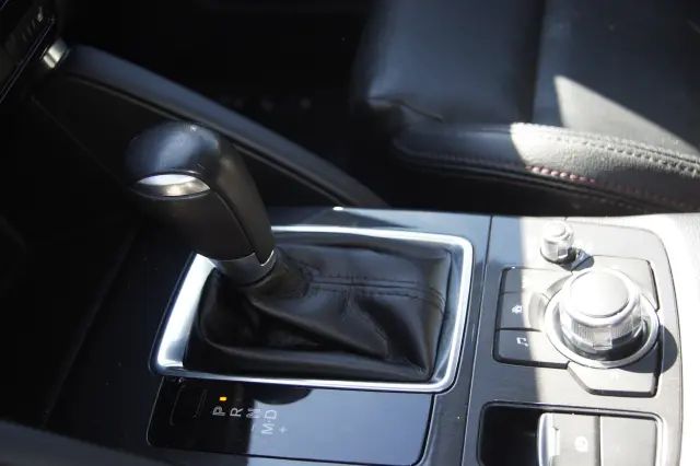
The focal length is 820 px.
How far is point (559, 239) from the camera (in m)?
0.483
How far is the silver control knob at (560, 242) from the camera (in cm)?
49.4
